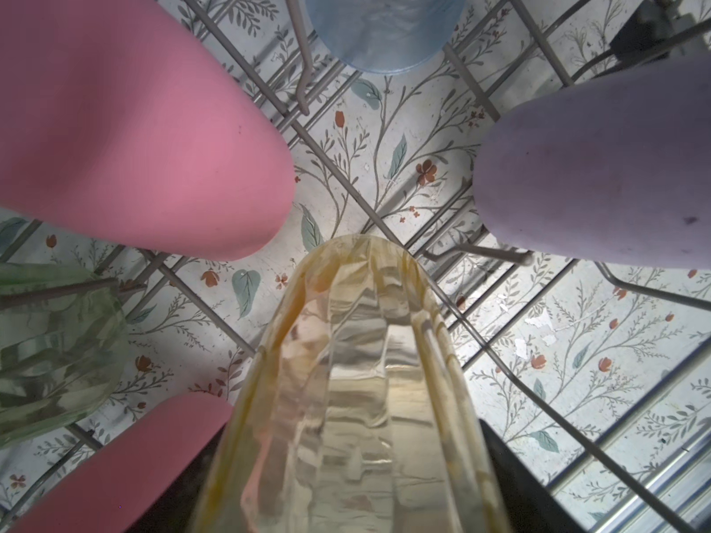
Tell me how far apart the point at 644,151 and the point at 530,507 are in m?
0.10

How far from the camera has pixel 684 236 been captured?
0.287ft

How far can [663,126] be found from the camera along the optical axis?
0.09 meters

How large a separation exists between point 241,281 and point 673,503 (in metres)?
0.41

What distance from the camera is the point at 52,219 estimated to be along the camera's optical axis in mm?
80

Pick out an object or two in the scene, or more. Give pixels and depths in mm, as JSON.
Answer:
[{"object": "green cup", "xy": [9, 351], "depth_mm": 114}]

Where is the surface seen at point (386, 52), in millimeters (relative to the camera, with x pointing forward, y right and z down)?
(143, 15, -96)

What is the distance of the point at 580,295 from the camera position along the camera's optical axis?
0.23 metres

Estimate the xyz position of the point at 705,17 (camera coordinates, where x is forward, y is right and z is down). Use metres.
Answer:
(0.210, 0.244, -0.163)

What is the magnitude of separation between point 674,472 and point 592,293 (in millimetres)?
179

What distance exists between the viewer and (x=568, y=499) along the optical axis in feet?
0.85

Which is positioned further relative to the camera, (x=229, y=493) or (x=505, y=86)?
(x=505, y=86)

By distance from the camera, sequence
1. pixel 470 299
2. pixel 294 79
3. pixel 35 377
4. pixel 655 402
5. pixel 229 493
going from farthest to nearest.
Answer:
pixel 655 402, pixel 470 299, pixel 294 79, pixel 35 377, pixel 229 493

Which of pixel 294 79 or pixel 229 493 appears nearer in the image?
pixel 229 493

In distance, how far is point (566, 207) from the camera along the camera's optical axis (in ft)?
0.38

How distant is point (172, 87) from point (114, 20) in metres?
0.01

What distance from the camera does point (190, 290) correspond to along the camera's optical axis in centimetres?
20.9

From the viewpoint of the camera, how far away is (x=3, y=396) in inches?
4.43
